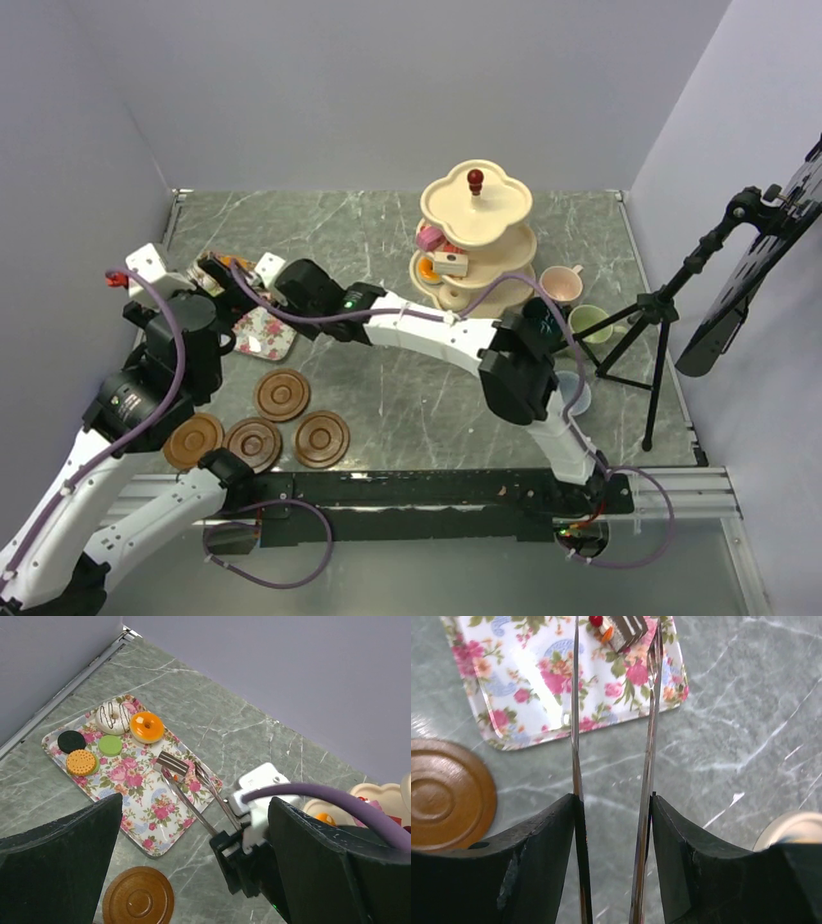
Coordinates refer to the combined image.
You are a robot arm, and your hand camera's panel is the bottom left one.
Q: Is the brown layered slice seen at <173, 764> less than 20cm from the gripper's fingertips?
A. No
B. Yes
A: A.
